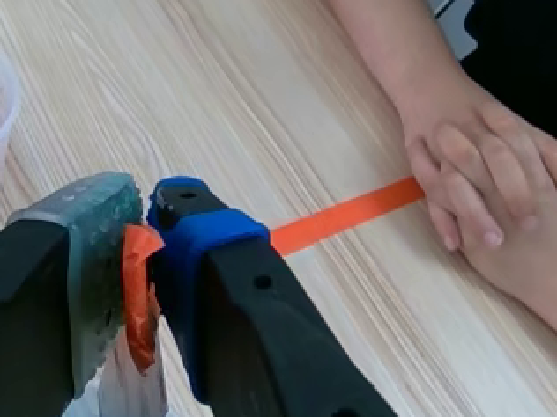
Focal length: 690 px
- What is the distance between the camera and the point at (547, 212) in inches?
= 18.9
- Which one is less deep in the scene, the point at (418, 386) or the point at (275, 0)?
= point at (418, 386)
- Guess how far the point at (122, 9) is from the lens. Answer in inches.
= 20.9
